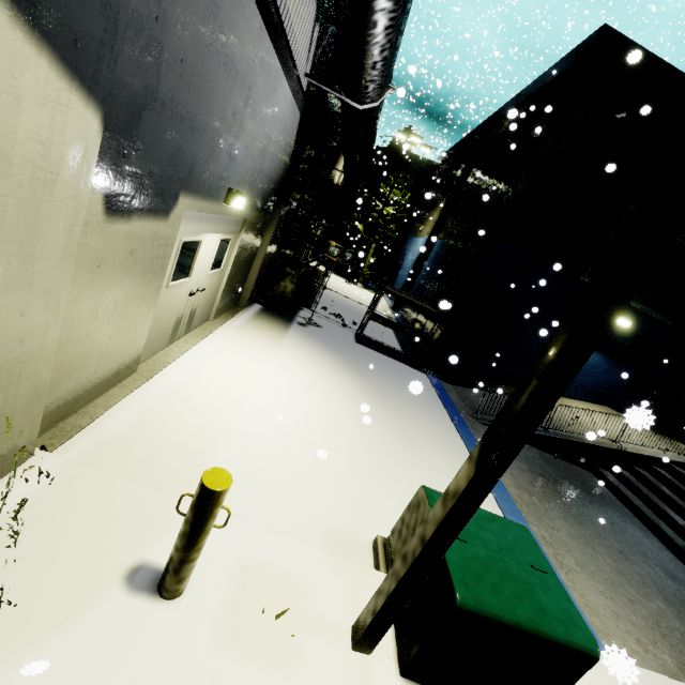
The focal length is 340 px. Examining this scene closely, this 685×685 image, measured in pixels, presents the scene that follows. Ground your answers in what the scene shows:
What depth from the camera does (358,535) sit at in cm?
425

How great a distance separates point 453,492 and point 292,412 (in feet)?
13.1

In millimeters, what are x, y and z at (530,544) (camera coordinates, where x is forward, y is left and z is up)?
(3666, -2011, -2160)

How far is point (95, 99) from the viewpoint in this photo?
2199 mm

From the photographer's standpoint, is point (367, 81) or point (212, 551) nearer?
point (212, 551)

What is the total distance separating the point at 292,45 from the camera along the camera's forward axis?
5555 millimetres

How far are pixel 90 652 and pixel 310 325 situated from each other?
31.1ft

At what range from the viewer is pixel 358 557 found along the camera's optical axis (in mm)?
3945

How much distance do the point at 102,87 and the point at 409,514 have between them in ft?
14.9

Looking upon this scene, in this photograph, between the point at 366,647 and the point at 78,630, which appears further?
the point at 366,647

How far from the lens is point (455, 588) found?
2703mm

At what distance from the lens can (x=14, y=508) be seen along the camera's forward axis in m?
2.74

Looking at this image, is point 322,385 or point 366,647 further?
point 322,385

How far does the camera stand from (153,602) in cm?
260

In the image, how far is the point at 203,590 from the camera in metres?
2.81

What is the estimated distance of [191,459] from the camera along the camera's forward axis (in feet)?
13.7

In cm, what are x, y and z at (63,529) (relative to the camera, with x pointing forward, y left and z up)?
(276, 225, -151)

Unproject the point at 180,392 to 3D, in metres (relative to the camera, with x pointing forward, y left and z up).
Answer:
(5.23, 2.48, -0.76)

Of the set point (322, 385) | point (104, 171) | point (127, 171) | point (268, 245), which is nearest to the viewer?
point (104, 171)

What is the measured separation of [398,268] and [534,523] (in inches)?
945

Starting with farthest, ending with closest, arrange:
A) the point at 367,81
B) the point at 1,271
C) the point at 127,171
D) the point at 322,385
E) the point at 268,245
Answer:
1. the point at 268,245
2. the point at 322,385
3. the point at 367,81
4. the point at 127,171
5. the point at 1,271

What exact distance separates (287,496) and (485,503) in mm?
3928

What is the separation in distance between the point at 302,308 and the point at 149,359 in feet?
24.8
